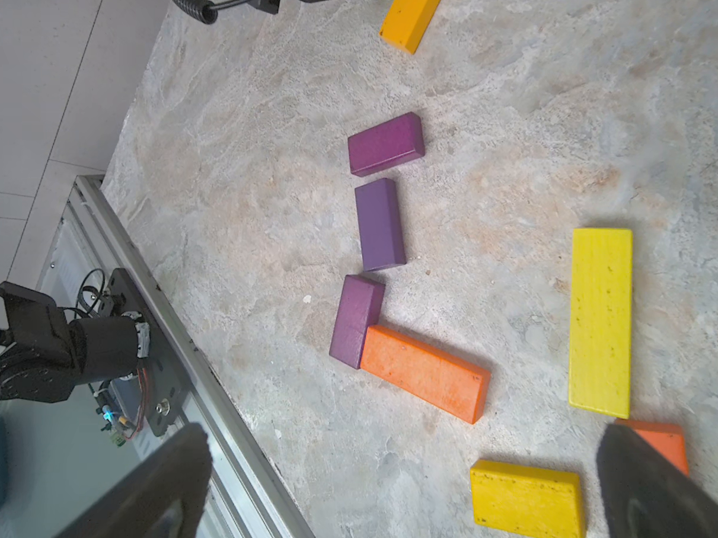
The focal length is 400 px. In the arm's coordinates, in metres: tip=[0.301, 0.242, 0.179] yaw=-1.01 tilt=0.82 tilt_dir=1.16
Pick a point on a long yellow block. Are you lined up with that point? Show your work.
Long yellow block: pixel (600, 262)
Going straight down, the gripper lands at: (553, 355)
Offset right in the image ≈ 0.031 m
Offset up in the image ≈ 0.049 m
Image right, in the arm's axes = (cos(yaw), sin(yaw)) = (cos(-1.01), sin(-1.01)) = (0.532, -0.847)
Image up, in the arm's axes = (-sin(yaw), cos(yaw)) = (0.847, 0.532)
Move = offset right × image right + offset up × image up = 0.031 × (0.532, -0.847) + 0.049 × (0.847, 0.532) = (0.058, 0.000) m
New position = tip + move = (0.301, 0.242) + (0.058, 0.000) = (0.359, 0.242) m
Length of the move = √(0.058² + 0.000²) = 0.058 m
Lined up (within 0.02 m)? 0.058 ≥ 0.02, so no
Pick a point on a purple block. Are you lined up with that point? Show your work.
Purple block: pixel (391, 144)
Going straight down, the gripper lands at: (553, 355)
Offset right in the image ≈ -0.105 m
Offset up in the image ≈ 0.136 m
Image right, in the arm's axes = (cos(yaw), sin(yaw)) = (cos(-1.01), sin(-1.01)) = (0.532, -0.847)
Image up, in the arm's axes = (-sin(yaw), cos(yaw)) = (0.847, 0.532)
Move = offset right × image right + offset up × image up = -0.105 × (0.532, -0.847) + 0.136 × (0.847, 0.532) = (0.059, 0.161) m
New position = tip + move = (0.301, 0.242) + (0.059, 0.161) = (0.360, 0.403) m
Length of the move = √(0.059² + 0.161²) = 0.171 m
Lined up (within 0.02 m)? 0.171 ≥ 0.02, so no
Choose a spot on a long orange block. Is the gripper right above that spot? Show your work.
Long orange block: pixel (426, 371)
Going straight down, the gripper lands at: (553, 355)
Offset right in the image ≈ -0.078 m
Offset up in the image ≈ -0.015 m
Image right, in the arm's axes = (cos(yaw), sin(yaw)) = (cos(-1.01), sin(-1.01)) = (0.532, -0.847)
Image up, in the arm's axes = (-sin(yaw), cos(yaw)) = (0.847, 0.532)
Move = offset right × image right + offset up × image up = -0.078 × (0.532, -0.847) + (-0.015) × (0.847, 0.532) = (-0.054, 0.058) m
New position = tip + move = (0.301, 0.242) + (-0.054, 0.058) = (0.247, 0.300) m
Length of the move = √((-0.054)² + 0.058²) = 0.079 m
Lined up (within 0.02 m)? 0.079 ≥ 0.02, so no
